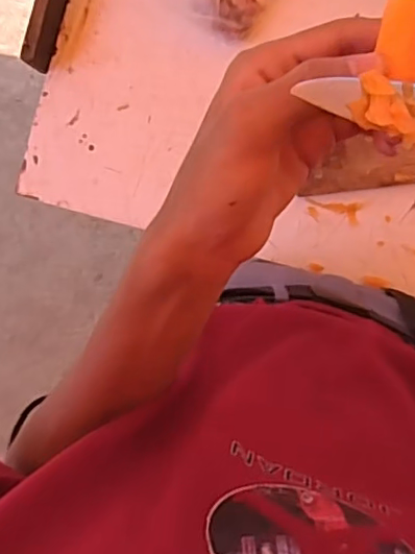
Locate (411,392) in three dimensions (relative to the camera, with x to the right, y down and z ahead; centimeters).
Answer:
(13.4, 7.4, 39.3)

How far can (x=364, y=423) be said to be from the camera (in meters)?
0.371

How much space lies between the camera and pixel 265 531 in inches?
9.90

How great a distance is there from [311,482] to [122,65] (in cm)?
56.0

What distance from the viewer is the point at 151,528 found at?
9.88 inches

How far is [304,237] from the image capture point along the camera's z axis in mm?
691

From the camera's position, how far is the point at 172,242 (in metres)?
0.265

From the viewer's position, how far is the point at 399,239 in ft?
2.227

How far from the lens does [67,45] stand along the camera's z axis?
0.718m

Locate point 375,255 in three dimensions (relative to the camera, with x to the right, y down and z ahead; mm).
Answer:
(196, -27, 686)

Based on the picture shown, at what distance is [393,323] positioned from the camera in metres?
0.493

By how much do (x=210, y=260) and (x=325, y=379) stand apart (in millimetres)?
154

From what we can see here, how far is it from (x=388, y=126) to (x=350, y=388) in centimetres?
21.7

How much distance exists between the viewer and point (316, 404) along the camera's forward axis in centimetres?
37.5

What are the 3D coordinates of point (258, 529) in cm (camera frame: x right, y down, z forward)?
(2.1, 10.1, 25.2)
